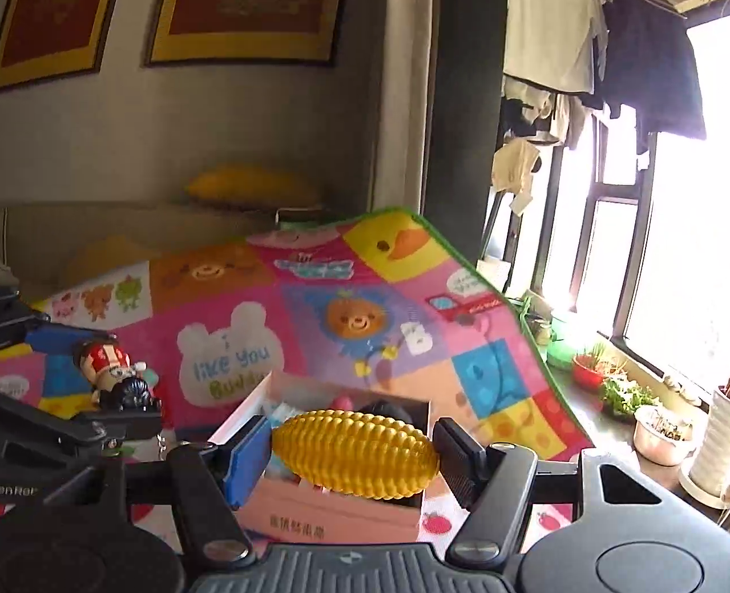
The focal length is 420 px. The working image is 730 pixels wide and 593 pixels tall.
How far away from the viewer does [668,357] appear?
80.33 inches

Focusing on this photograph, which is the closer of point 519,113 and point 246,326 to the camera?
point 246,326

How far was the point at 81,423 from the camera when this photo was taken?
0.137 m

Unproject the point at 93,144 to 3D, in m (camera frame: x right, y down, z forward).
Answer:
(-1.006, -0.590, 1.288)

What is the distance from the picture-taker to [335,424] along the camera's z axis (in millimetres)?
119

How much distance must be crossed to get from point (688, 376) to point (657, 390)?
0.232m

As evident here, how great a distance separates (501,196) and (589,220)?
1905 mm

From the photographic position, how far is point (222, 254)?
2.309ft

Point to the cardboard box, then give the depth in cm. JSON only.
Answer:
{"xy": [333, 511], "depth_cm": 30.9}

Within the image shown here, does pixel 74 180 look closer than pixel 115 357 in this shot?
No

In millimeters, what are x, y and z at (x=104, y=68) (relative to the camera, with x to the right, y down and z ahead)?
(-984, -900, 1240)

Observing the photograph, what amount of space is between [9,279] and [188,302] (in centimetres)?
100.0

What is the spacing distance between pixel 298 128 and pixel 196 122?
1.184 feet

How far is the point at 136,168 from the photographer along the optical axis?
131.6 cm

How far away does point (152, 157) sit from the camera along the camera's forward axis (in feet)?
4.316

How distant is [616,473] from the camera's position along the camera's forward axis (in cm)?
7.3

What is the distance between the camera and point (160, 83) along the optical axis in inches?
50.08

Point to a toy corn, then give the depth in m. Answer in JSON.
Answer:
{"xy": [356, 454], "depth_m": 0.113}

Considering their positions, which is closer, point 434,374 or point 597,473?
point 597,473
